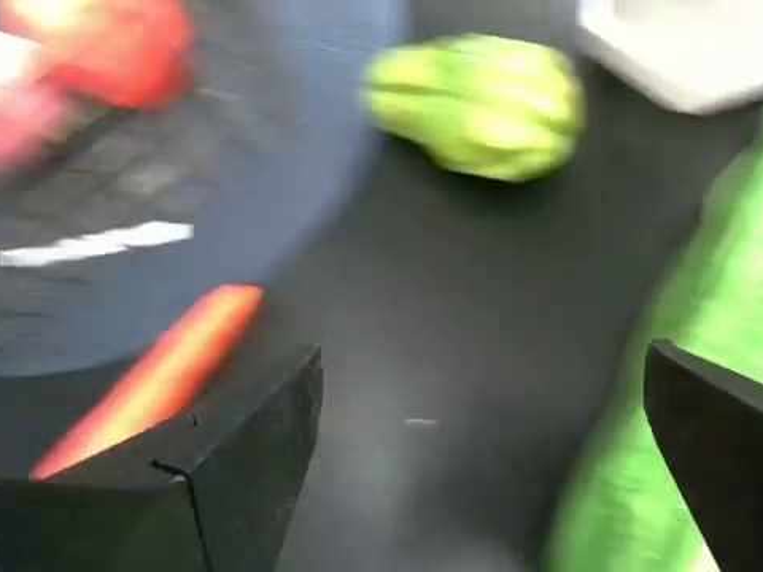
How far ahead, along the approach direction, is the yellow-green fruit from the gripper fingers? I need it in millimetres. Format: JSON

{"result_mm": 138}

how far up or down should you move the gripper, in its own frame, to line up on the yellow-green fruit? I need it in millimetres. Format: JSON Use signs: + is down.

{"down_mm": -53}

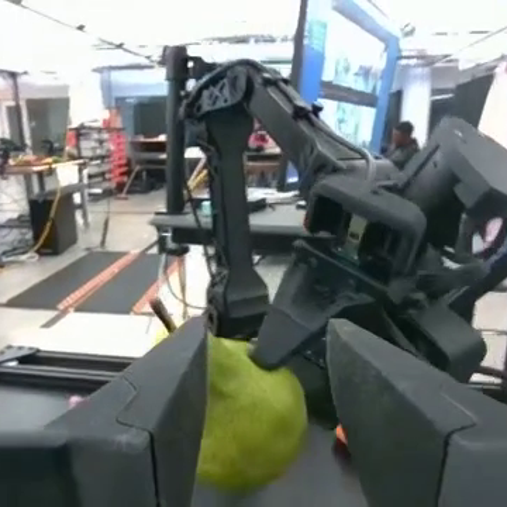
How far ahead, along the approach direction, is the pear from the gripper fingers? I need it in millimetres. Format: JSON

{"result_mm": 78}

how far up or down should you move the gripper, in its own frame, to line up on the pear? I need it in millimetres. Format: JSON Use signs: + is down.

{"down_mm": 88}

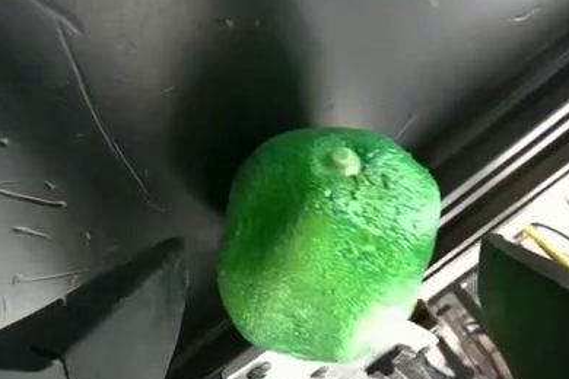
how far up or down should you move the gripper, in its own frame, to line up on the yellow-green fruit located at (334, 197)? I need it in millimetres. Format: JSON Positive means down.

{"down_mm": -18}

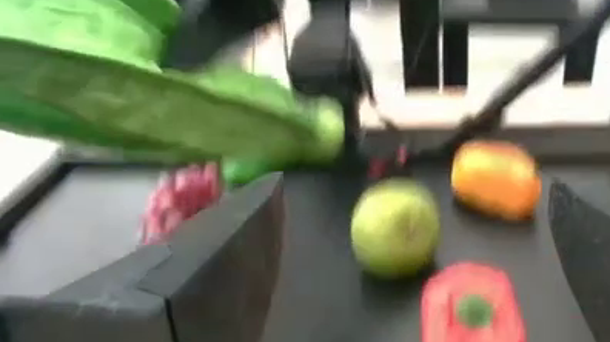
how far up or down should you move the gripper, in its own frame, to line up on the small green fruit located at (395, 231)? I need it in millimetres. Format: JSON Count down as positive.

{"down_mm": 185}

